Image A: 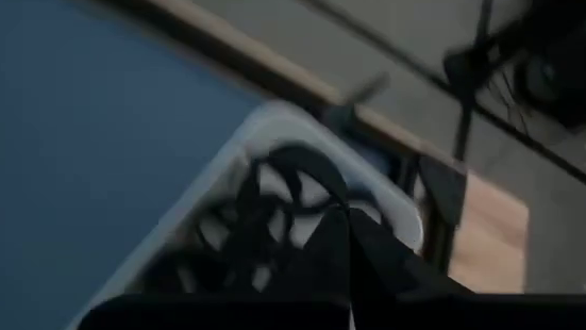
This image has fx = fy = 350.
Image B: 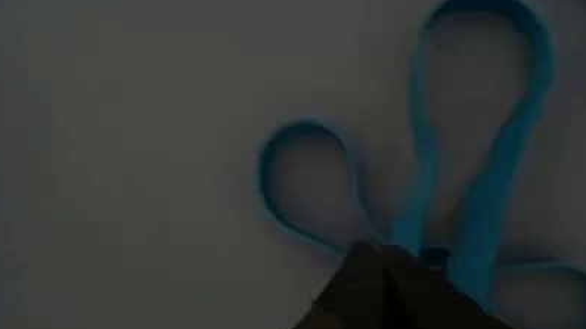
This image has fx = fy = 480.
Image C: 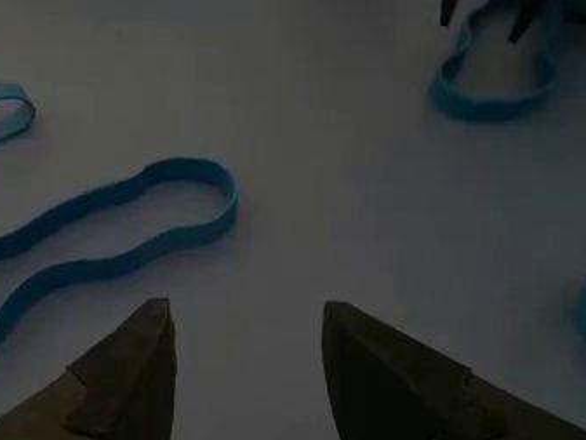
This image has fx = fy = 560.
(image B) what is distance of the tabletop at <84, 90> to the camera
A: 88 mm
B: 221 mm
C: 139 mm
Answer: B
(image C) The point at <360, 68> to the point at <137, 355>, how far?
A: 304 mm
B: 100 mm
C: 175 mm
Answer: A
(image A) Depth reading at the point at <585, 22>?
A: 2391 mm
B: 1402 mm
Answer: B
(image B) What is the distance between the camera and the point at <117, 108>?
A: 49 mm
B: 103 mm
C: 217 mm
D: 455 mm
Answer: C
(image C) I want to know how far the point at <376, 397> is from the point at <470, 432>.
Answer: 21 mm
